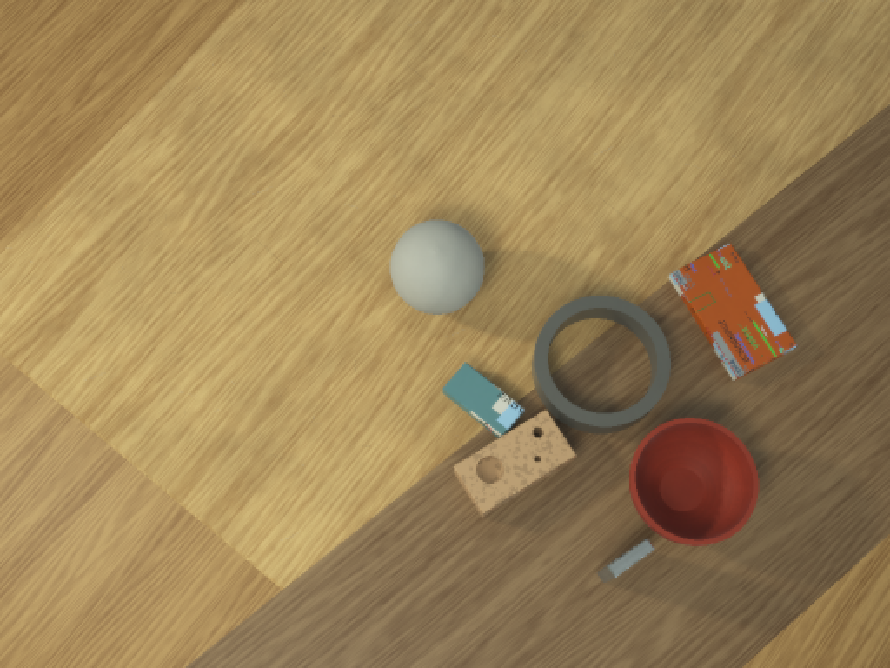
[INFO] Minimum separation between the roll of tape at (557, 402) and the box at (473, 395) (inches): 0.6
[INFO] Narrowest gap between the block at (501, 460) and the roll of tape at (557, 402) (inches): 0.2
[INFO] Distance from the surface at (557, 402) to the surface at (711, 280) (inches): 5.9
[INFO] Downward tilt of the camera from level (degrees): 73
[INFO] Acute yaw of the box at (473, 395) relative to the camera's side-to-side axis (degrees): 40
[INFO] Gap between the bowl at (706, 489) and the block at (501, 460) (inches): 1.5
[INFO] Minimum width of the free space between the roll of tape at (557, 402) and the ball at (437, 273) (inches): 2.0
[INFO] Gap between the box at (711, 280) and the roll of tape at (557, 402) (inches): 1.3
